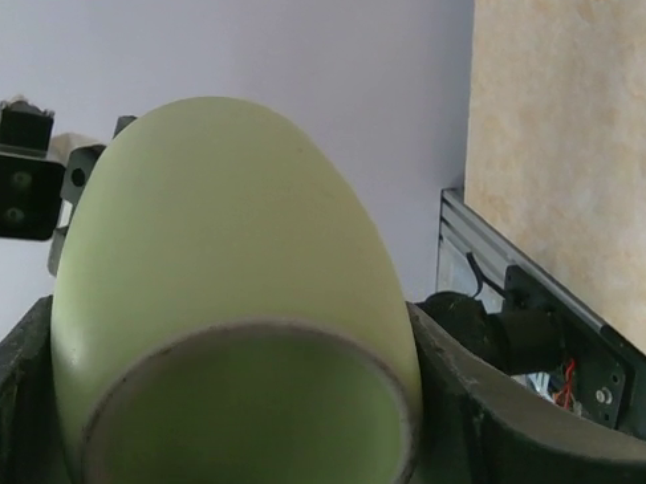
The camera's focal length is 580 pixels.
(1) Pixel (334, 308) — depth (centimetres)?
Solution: 9
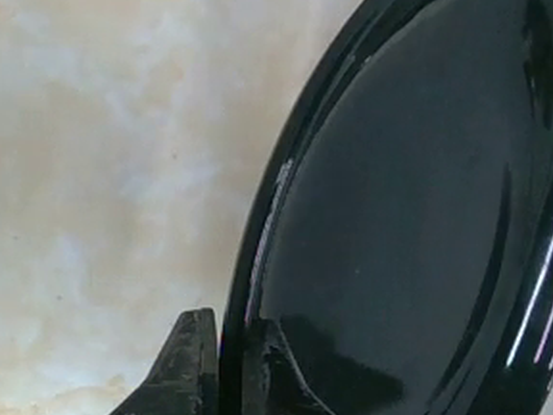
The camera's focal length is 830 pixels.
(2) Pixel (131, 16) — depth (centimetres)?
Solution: 36
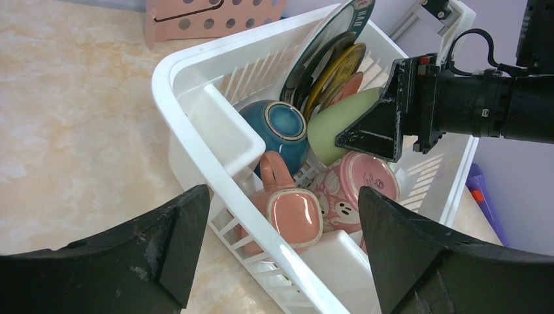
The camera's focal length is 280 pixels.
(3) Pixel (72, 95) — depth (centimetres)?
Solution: 34
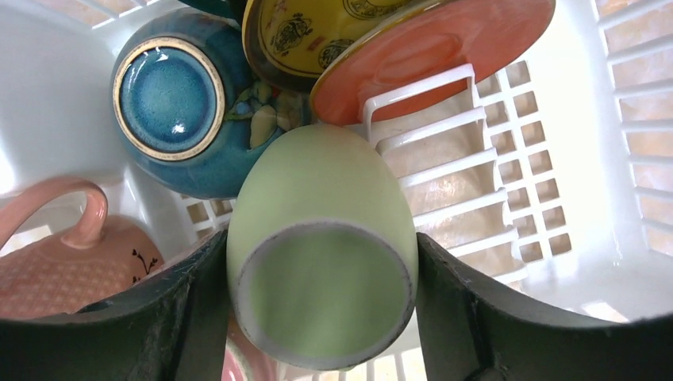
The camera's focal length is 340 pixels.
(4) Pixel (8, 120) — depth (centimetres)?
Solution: 16
